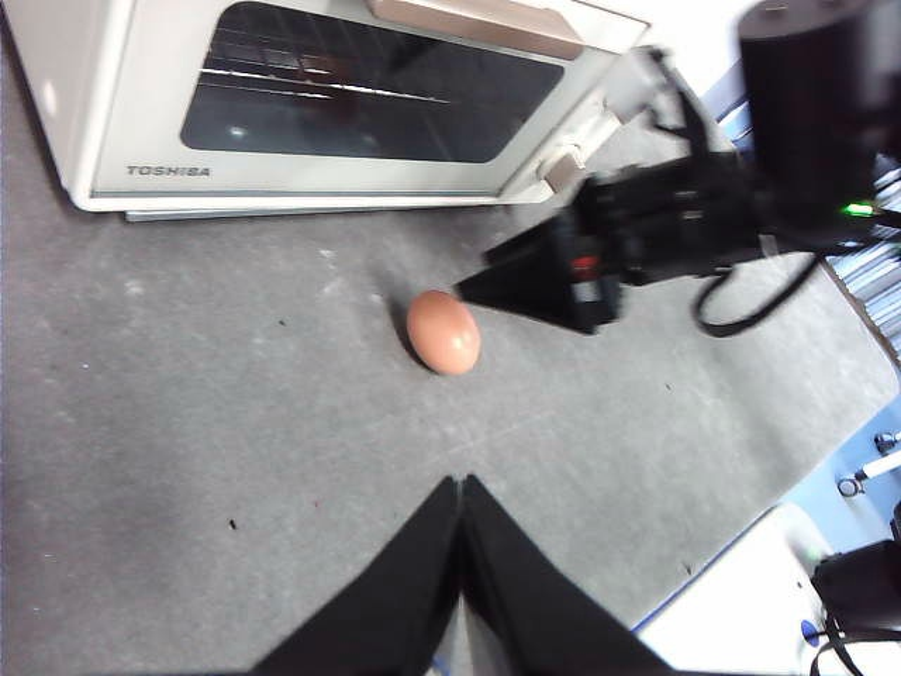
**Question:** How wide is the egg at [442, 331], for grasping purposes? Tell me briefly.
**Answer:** 4.3 cm wide.

